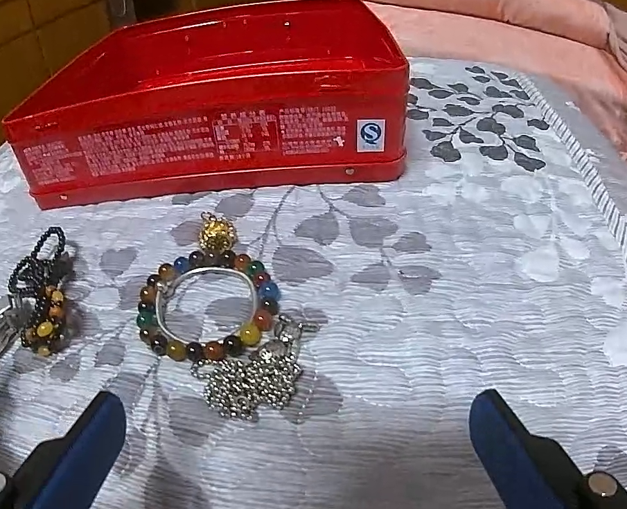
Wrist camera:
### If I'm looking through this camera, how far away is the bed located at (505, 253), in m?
0.195

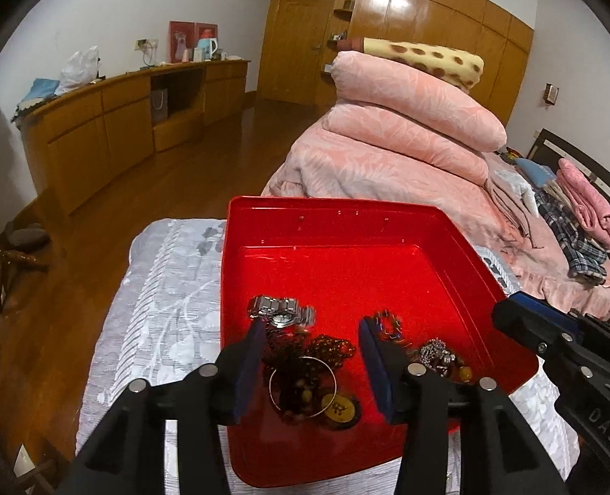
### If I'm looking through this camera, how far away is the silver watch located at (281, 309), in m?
0.203

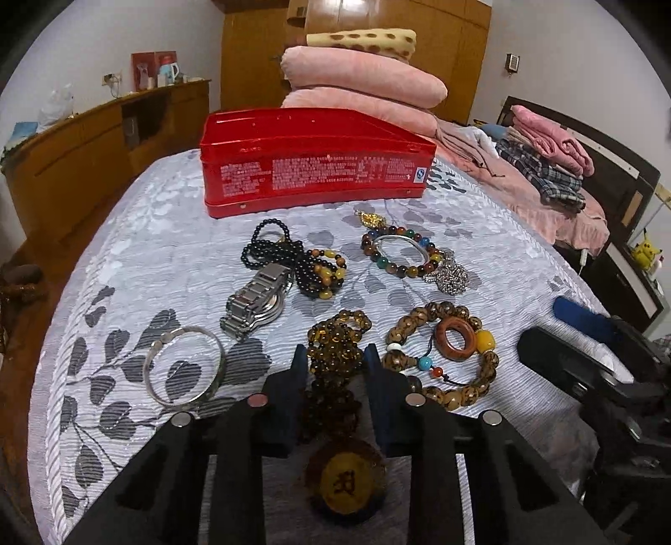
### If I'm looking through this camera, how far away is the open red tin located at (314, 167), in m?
0.210

